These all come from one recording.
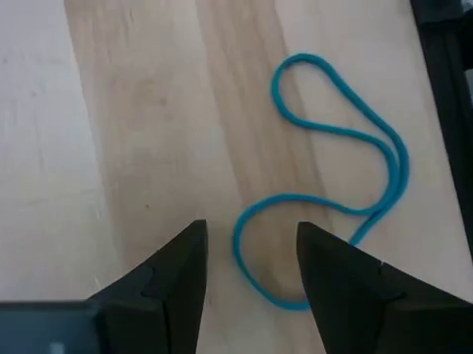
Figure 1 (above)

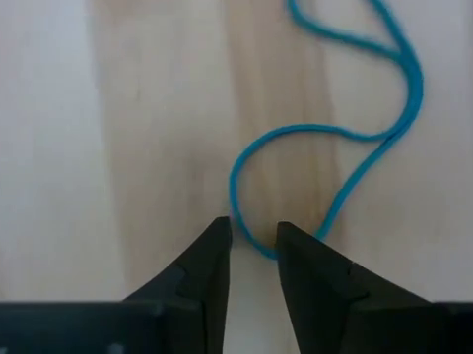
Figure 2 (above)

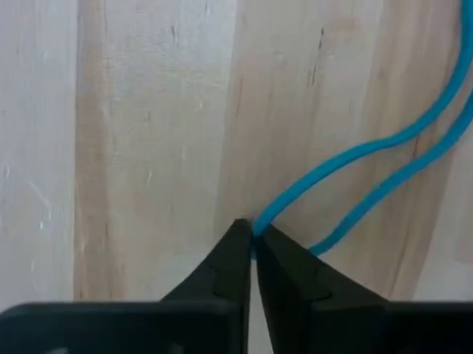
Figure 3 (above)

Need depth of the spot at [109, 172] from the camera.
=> 3.4 in
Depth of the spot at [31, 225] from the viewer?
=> 3.5 in
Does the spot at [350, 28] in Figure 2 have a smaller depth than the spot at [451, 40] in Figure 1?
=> yes
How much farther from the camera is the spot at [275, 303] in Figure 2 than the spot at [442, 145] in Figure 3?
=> 0.8 in
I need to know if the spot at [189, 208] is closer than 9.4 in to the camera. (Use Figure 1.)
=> yes
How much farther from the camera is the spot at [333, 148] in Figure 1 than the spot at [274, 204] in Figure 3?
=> 1.2 in
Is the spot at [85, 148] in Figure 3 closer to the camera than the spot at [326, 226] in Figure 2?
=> yes
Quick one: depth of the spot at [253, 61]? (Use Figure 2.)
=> 4.1 in
